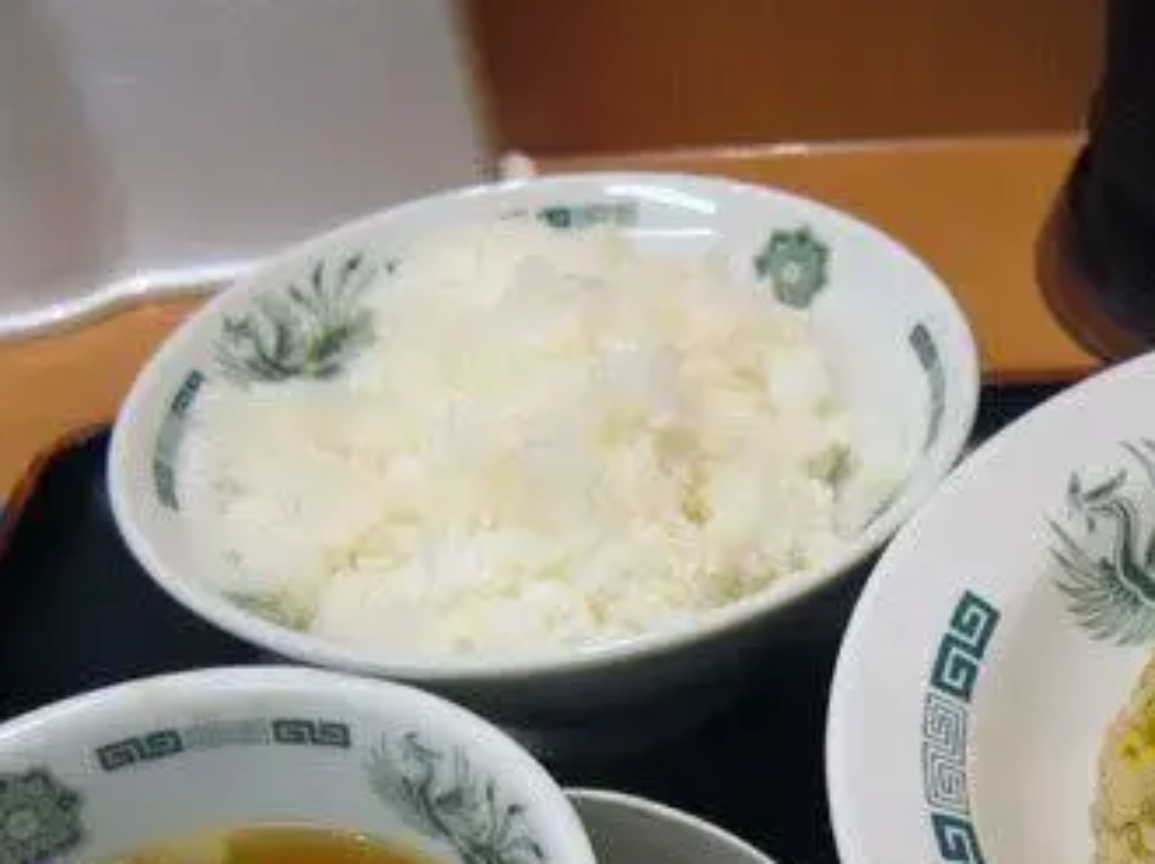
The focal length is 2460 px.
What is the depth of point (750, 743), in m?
0.392
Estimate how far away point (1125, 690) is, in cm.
37.3
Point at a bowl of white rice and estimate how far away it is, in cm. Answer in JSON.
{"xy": [544, 438], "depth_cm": 40.0}
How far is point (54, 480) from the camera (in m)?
0.445
